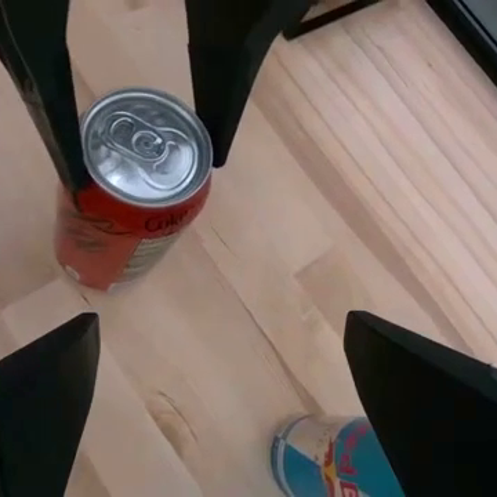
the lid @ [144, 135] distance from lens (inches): 7.1
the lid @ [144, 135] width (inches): 2.0
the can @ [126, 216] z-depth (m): 0.175
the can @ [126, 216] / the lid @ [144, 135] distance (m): 0.034
